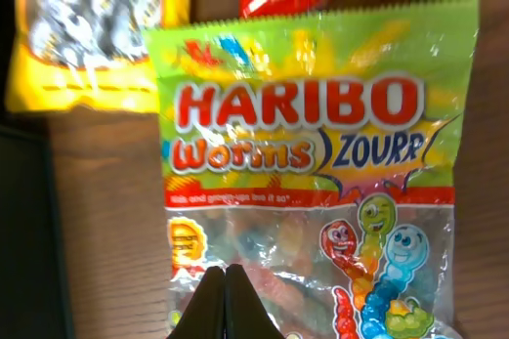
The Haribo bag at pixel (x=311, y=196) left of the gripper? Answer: Nope
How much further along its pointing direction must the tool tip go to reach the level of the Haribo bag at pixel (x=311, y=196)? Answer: Roughly 0.05 metres.
